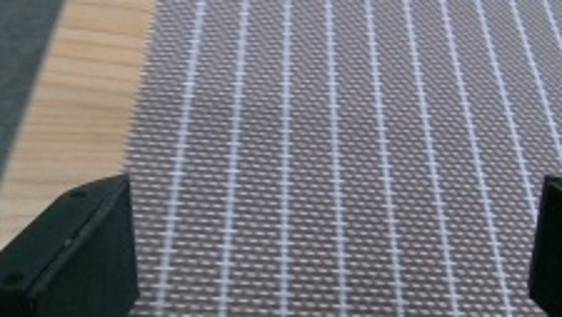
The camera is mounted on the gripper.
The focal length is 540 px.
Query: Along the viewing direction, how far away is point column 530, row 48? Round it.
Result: 0.17 metres
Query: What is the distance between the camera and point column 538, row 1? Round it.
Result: 0.19 metres
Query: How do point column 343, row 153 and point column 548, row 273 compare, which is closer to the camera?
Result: Point column 548, row 273
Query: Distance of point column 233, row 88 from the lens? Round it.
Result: 0.15 metres
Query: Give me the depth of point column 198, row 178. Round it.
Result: 0.13 metres
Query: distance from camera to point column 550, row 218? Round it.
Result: 0.09 metres
